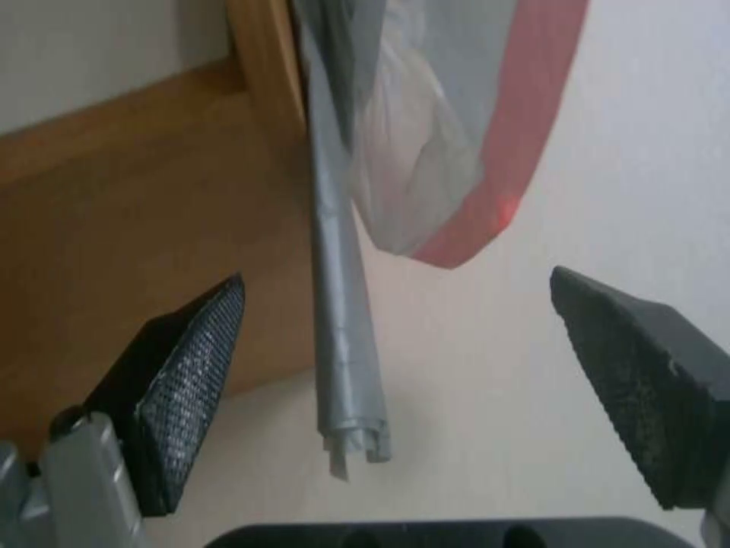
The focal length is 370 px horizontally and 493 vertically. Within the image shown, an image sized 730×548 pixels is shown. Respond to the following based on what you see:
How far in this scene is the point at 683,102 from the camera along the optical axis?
44.8cm

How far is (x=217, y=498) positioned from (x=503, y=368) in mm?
325

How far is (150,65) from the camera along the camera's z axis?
116mm

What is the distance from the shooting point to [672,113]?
17.58 inches

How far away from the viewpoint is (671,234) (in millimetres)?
411

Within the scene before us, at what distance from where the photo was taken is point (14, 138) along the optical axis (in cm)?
11.6

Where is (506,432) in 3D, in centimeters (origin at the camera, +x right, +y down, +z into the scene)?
(14.7, 12.4, 38.1)

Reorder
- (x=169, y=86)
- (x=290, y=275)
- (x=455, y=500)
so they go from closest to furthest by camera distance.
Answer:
(x=169, y=86) → (x=290, y=275) → (x=455, y=500)

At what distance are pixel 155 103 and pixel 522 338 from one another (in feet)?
1.259

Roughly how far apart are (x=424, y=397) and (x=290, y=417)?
0.147 m

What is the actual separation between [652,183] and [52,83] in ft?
1.770

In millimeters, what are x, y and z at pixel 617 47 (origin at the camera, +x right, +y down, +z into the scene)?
(330, -223, 475)

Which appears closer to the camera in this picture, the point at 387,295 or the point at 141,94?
the point at 141,94

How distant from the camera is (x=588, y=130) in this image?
45.2 centimetres

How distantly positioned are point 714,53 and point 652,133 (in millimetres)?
124

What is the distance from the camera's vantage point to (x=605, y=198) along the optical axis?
429 millimetres

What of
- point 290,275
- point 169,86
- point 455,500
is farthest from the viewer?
point 455,500

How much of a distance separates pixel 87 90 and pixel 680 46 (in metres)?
0.632

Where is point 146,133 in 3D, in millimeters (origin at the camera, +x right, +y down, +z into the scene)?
(-69, -33, 115)

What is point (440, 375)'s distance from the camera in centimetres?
40.0

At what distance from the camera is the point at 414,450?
0.385 m

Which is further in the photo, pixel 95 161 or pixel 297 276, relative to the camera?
pixel 297 276

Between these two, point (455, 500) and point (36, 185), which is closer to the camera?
point (36, 185)
